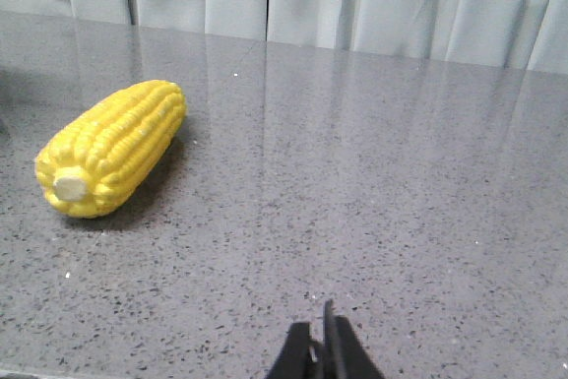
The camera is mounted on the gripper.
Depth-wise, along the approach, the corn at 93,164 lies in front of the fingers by 0.145 m.
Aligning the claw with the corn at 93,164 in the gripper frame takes 0.116 m left and 0.012 m up.
